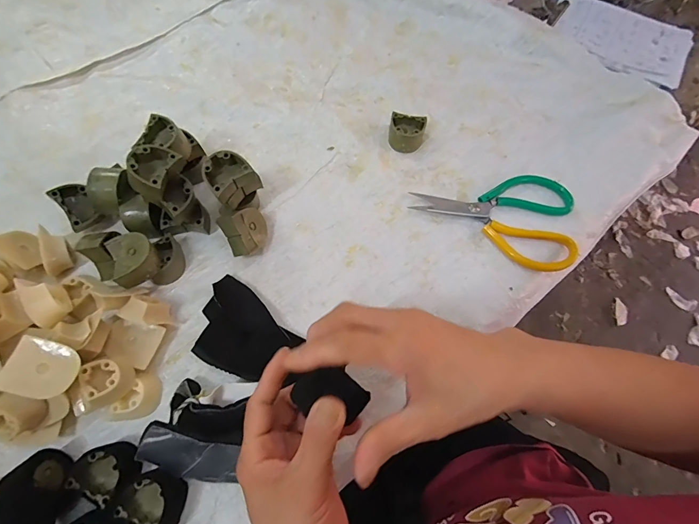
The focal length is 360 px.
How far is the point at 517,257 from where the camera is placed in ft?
1.316

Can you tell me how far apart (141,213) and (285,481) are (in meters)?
0.298

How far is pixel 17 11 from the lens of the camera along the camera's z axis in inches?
20.13

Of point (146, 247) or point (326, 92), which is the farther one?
point (326, 92)

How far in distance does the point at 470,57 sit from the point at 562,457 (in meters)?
0.521

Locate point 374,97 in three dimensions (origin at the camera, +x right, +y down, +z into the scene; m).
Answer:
(0.034, -0.226, 0.489)

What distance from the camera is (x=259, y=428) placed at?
0.802 ft

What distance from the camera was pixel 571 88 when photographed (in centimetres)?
50.4

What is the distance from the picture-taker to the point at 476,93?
1.605ft

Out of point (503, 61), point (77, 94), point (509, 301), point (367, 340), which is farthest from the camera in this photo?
point (503, 61)

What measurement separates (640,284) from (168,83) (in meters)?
1.381

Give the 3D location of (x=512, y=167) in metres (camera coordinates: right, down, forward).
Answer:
(0.208, -0.120, 0.455)

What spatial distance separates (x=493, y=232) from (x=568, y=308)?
0.874 m

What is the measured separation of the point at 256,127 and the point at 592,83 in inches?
18.56

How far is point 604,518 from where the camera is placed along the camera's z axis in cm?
19.2

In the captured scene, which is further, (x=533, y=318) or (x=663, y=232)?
(x=663, y=232)

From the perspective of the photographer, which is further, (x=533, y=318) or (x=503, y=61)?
(x=533, y=318)

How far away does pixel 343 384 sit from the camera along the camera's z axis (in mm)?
274

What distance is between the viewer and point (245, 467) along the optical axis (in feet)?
0.768

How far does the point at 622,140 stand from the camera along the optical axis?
0.470 meters

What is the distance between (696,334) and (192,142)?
144.9 cm

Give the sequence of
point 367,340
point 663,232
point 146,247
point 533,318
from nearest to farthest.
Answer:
1. point 367,340
2. point 146,247
3. point 533,318
4. point 663,232

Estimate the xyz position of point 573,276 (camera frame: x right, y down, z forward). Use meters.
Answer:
(0.712, 0.045, 1.140)
